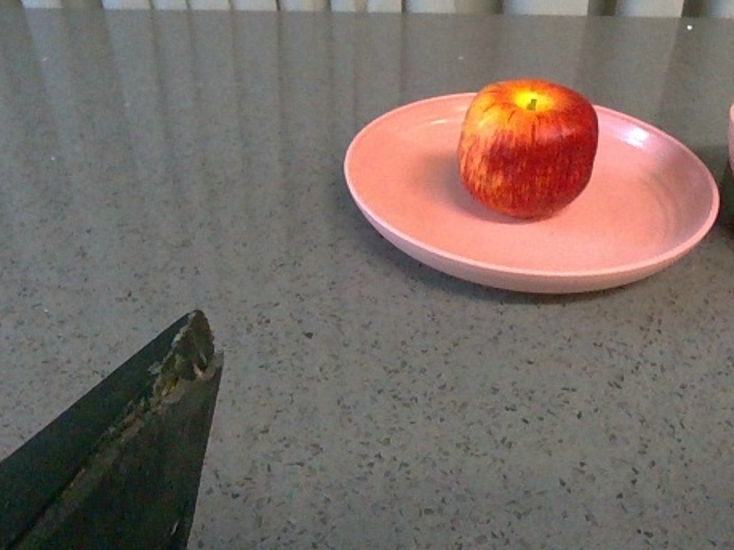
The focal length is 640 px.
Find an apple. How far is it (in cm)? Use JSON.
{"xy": [528, 147], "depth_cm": 29.9}
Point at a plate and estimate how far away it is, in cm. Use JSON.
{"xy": [645, 216], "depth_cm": 33.7}
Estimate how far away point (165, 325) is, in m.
0.271
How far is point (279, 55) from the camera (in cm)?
58.4
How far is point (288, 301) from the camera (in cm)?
28.4
